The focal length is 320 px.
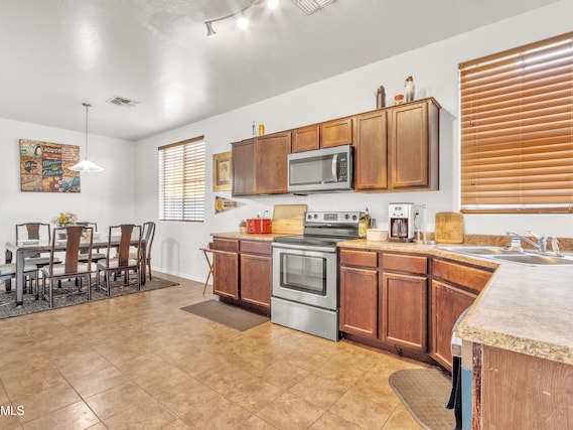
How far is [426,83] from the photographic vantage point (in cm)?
305

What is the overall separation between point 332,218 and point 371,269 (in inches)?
37.4

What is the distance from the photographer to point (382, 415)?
6.17ft

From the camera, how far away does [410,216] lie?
2.90 metres

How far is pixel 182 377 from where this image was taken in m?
2.26

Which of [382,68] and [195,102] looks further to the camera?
[195,102]

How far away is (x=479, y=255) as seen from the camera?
2.12m

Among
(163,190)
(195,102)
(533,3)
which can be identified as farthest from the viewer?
(163,190)

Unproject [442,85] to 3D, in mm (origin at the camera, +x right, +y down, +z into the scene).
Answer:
(1425, -1191, 2964)

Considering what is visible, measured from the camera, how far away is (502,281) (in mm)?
1265

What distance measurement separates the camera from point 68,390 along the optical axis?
206 centimetres

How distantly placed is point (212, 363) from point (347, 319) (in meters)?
1.21

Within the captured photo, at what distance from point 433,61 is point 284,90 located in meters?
1.74

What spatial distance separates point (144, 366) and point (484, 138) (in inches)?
131

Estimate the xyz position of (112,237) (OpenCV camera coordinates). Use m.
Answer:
(-2.69, 0.34, 4.80)

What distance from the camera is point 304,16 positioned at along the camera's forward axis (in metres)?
2.53

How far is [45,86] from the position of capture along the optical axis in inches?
148

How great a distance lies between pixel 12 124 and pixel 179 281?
3.83 metres

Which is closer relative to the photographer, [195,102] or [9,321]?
[9,321]

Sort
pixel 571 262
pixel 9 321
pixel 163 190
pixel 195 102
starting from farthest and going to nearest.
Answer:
pixel 163 190, pixel 195 102, pixel 9 321, pixel 571 262

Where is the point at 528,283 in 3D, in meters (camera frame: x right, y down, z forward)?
(0.90, 0.26, 1.22)

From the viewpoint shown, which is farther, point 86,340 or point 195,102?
point 195,102

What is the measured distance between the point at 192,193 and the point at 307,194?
8.42 ft
